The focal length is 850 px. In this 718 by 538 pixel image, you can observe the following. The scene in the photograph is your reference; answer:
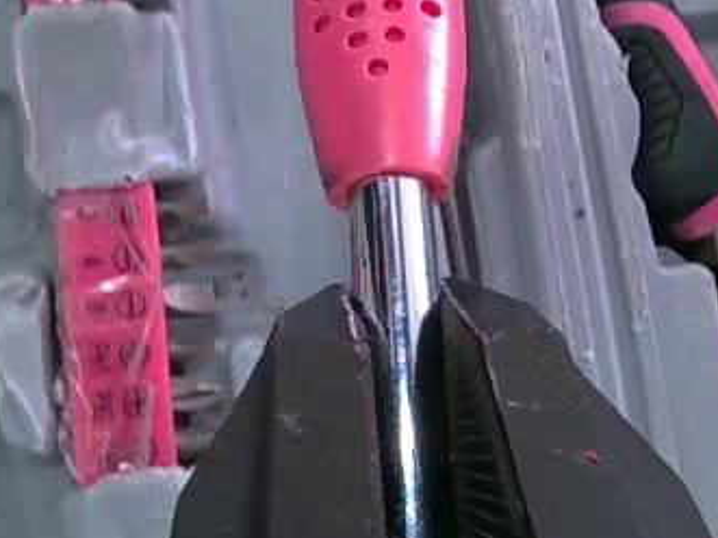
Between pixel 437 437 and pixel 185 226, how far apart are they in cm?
7.3

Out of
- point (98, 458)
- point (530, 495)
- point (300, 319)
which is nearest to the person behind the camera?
point (530, 495)

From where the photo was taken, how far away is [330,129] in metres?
0.103

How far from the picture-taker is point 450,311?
9.1cm

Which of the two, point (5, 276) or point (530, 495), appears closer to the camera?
point (530, 495)

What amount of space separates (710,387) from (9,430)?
0.384 ft

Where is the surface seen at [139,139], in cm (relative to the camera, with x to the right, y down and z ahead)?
(-3.6, -2.1, 13.8)

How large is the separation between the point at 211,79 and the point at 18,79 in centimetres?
3.2

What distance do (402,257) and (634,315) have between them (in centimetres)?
6.6

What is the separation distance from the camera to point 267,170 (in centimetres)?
14.8

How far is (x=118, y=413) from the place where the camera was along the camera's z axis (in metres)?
0.133

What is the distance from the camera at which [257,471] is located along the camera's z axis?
6.5 cm

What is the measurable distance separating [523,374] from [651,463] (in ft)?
0.043

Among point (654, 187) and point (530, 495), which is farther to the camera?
point (654, 187)

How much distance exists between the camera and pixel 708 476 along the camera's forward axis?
5.75 inches

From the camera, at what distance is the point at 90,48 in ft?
0.450

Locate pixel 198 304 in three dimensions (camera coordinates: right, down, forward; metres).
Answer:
(-0.027, 0.006, 0.140)

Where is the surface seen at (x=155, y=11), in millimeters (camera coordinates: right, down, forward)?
(-35, -44, 141)

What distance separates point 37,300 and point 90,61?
4.0cm

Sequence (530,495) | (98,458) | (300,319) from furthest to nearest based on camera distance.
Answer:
(98,458) → (300,319) → (530,495)

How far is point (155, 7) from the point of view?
14.4 centimetres

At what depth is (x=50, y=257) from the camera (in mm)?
138
